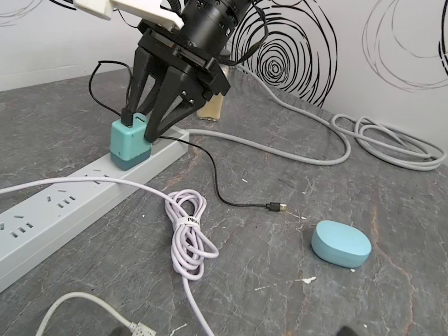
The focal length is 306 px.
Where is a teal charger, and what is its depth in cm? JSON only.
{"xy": [129, 150], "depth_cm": 31.6}
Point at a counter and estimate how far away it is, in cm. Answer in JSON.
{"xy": [425, 240], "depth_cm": 38.1}
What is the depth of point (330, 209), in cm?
39.7
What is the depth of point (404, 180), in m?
0.485
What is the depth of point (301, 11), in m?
0.678
